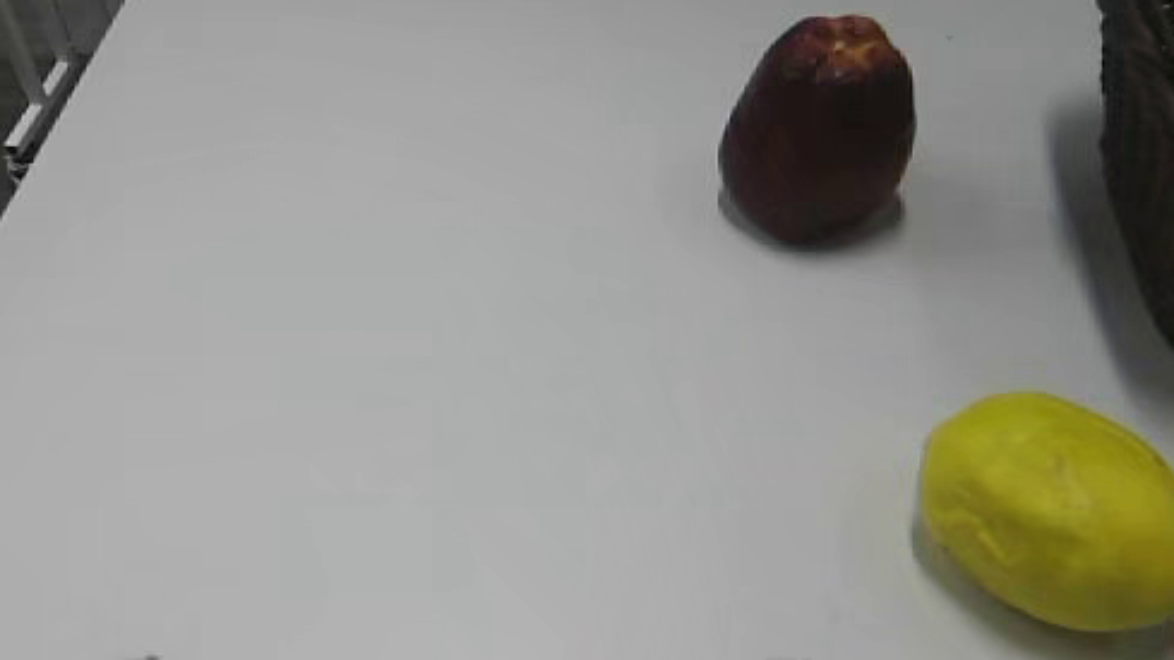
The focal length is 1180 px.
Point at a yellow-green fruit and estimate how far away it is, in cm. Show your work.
Location: (1062, 512)
Opposite edges: (1061, 399), (1061, 625)
Size in the image = 625 - 399 = 226 px
Actual size ≈ 7.9 cm
Depth = focal length × actual size / size in the image = 1180 × 7.9 / 226 = 41.2 cm
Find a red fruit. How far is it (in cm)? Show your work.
Location: (819, 128)
Opposite edges: (788, 244), (852, 15)
Size in the image = √((852 - 788)² + (244 - 15)²) = 238 px
Actual size ≈ 10.0 cm
Depth = focal length × actual size / size in the image = 1180 × 10.0 / 238 = 49.6 cm
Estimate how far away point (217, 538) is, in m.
0.460
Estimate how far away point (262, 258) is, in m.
0.557
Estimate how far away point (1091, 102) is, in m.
0.598
